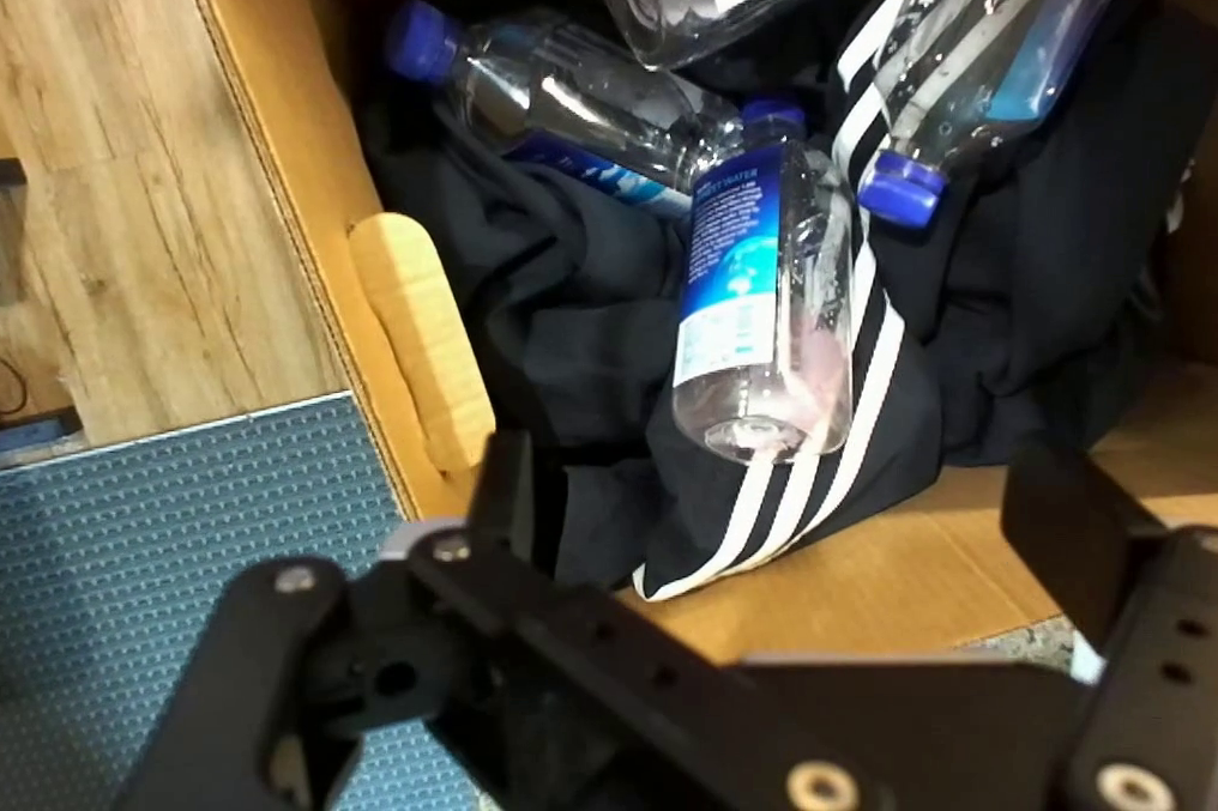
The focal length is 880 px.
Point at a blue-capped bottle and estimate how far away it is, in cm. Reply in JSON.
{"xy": [1002, 4], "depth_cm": 34.8}
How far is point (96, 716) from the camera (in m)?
1.590
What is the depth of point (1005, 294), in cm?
39.9
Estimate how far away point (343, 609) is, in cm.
10.7
